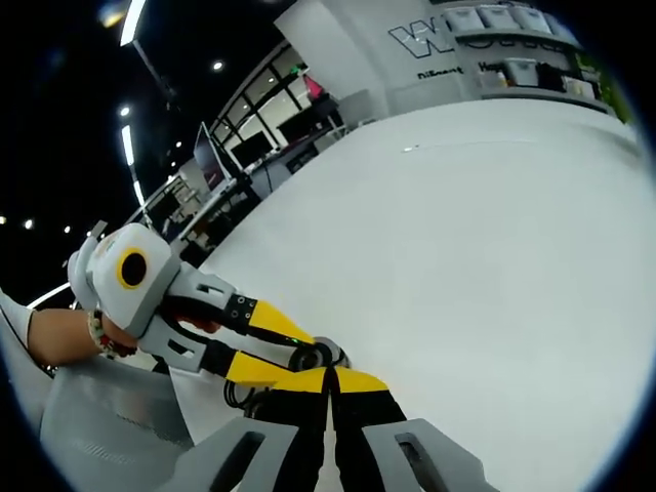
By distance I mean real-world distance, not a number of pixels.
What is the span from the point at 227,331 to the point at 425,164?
1.253 feet

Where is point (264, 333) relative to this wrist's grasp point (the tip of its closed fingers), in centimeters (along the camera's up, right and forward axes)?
(1.6, -4.5, 0.1)

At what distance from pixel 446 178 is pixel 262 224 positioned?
0.378m

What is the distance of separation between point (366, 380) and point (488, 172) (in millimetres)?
286

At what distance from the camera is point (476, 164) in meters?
0.238

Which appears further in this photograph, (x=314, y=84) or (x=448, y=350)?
(x=314, y=84)

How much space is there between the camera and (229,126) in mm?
3470

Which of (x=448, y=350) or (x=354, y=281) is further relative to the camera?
(x=354, y=281)

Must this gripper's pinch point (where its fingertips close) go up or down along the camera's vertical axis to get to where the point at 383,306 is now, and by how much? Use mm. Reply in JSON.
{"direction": "up", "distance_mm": 25}

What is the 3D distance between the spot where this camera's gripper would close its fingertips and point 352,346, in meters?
0.031

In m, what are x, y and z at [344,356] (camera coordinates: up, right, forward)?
(-0.065, 0.010, 0.138)

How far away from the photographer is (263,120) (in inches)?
125.76

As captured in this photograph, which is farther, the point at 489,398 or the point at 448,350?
the point at 448,350

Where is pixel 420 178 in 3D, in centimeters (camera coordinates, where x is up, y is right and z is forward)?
(11.8, 12.9, 27.8)

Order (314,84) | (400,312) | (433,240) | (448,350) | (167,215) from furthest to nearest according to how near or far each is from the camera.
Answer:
1. (167,215)
2. (314,84)
3. (433,240)
4. (400,312)
5. (448,350)

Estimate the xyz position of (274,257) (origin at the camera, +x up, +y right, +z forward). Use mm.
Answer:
(5, -85, 319)

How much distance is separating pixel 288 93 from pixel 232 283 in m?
3.562

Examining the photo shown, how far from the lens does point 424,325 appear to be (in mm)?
136

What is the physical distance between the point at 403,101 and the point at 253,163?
1902mm

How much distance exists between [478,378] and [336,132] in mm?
2341

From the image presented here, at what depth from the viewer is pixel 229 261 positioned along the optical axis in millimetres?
414

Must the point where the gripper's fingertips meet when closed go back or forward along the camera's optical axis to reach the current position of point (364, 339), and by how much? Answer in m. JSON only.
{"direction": "forward", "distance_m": 0.027}

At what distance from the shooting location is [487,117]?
35.6cm

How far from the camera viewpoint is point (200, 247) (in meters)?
3.057

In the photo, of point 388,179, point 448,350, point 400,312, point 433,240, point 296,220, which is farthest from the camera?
point 296,220

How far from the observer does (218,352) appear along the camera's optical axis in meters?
0.118

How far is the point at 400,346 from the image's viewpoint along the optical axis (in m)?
0.135
